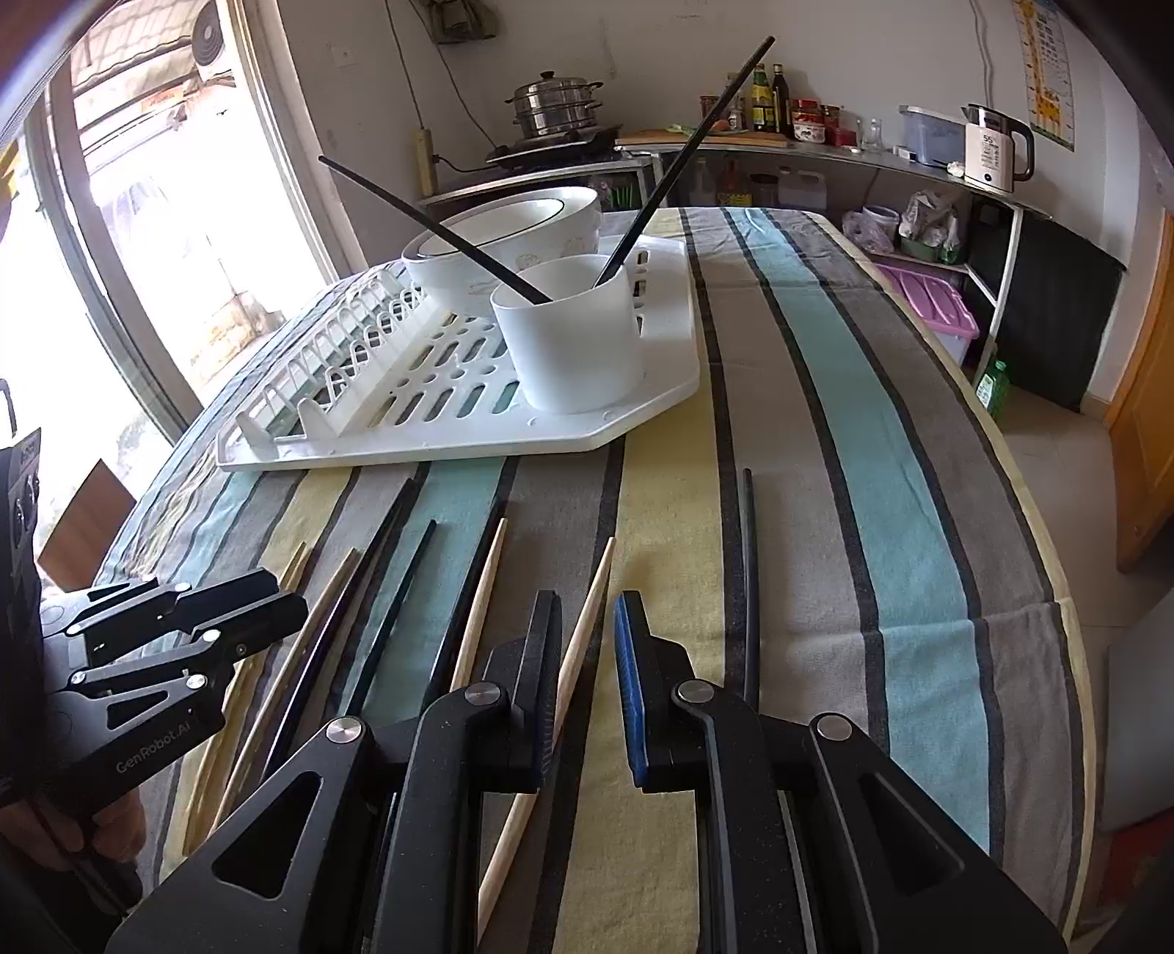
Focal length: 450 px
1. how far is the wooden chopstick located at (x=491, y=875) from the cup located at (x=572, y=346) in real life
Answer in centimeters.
20.8 centimeters
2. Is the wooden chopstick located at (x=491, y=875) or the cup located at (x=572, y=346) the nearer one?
The wooden chopstick
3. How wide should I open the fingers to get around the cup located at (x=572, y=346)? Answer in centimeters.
6.0 centimeters
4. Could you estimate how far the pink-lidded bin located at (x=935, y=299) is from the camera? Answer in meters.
0.923 meters
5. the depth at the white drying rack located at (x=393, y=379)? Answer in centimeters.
29.7 centimeters
